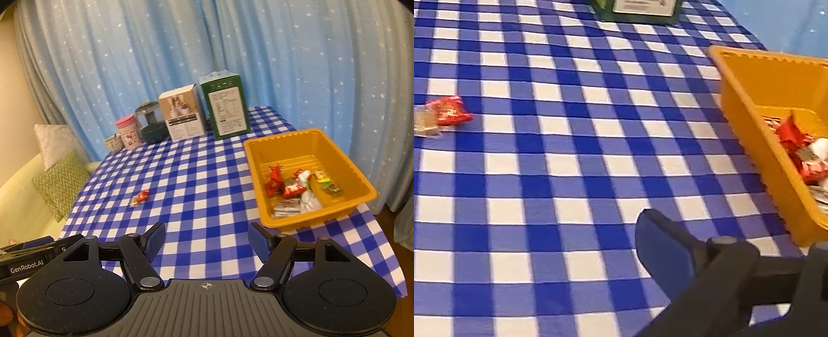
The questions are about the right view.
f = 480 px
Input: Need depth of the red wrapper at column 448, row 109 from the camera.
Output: 41.2 cm.
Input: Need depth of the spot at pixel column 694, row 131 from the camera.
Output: 51.6 cm.
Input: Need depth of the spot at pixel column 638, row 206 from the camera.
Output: 41.4 cm.
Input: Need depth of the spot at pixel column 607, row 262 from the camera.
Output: 36.2 cm.
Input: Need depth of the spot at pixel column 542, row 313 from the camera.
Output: 31.5 cm.
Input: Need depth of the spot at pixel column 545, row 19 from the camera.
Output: 60.9 cm.
